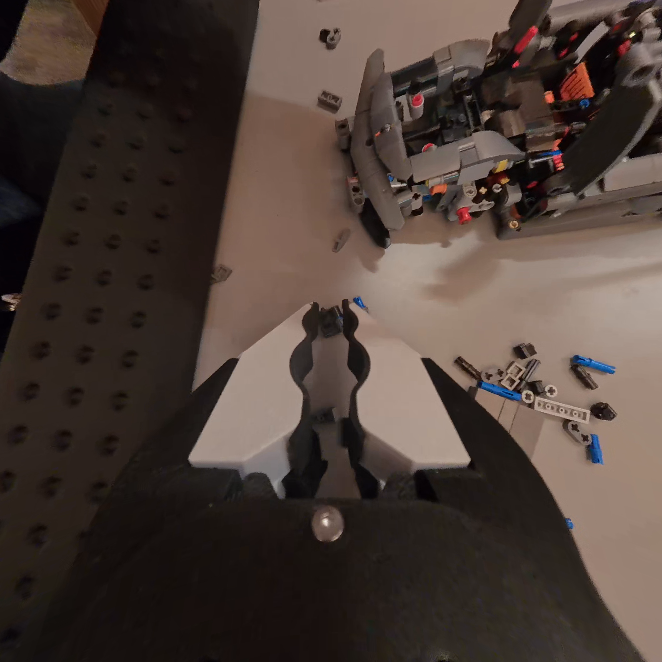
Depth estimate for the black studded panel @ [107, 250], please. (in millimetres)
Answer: 158 millimeters.
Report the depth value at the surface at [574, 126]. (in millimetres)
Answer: 154 millimeters.
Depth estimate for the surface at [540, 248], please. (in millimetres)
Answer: 186 millimeters.
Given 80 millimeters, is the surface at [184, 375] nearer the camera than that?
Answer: No.
